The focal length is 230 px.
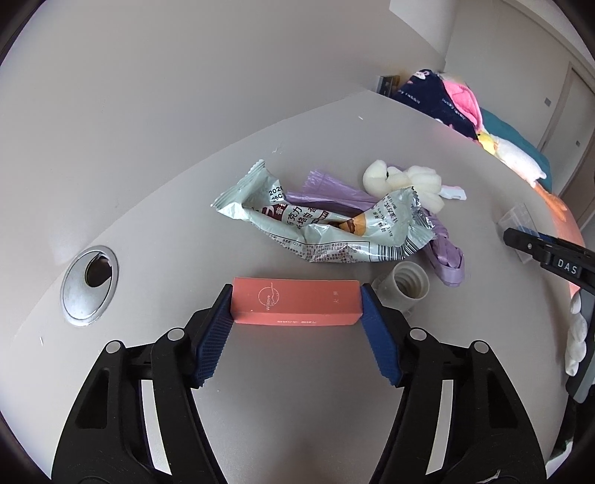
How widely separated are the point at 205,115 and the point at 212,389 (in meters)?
0.206

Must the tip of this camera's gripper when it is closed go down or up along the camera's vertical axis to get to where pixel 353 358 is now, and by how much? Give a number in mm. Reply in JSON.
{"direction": "down", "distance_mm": 30}

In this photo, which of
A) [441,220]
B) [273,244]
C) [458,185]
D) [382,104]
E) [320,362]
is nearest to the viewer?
[320,362]

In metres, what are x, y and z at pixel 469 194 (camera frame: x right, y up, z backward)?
(0.208, 0.051, -0.219)

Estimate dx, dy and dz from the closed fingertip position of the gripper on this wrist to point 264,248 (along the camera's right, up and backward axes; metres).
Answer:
(-0.022, 0.028, -0.016)

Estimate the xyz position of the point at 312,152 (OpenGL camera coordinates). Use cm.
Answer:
(1.4, 8.5, -22.3)

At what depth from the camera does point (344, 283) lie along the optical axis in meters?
0.114

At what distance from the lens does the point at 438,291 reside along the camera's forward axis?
136 mm

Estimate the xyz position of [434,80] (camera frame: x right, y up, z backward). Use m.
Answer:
(0.368, 0.424, -0.434)

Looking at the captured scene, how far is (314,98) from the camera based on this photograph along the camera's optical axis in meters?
0.291

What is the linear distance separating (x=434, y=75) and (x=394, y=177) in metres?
0.556

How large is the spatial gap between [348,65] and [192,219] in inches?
13.84

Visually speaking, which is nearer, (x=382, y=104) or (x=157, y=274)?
(x=157, y=274)

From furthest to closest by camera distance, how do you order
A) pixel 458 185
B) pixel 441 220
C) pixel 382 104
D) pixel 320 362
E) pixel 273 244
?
1. pixel 382 104
2. pixel 458 185
3. pixel 441 220
4. pixel 273 244
5. pixel 320 362

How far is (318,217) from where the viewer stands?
14.6 cm

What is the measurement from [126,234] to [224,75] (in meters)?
0.157

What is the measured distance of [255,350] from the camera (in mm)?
106

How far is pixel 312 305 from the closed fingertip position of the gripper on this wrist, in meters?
0.025

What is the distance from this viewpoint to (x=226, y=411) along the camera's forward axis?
84 mm

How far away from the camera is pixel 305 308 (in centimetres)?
10.5

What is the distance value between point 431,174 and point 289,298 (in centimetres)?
16.4

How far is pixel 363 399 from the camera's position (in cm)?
9.3

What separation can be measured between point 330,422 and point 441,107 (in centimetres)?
67.5

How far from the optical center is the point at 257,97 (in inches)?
8.22

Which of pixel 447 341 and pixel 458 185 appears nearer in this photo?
pixel 447 341

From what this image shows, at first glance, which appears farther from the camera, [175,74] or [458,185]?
[458,185]

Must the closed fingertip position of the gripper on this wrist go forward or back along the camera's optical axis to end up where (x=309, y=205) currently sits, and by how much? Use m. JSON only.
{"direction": "forward", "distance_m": 0.020}
